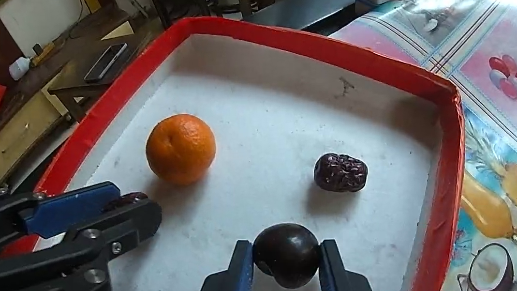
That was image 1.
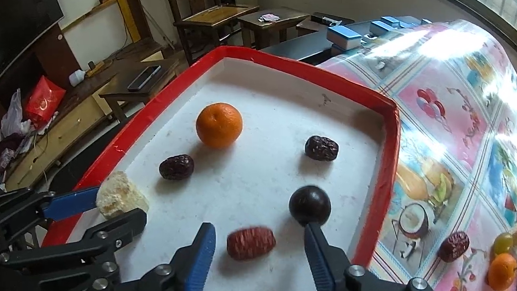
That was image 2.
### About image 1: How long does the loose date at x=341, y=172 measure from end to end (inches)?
1.0

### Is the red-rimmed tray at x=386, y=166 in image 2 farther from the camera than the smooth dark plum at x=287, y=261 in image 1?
yes

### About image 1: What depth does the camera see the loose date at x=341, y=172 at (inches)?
5.4

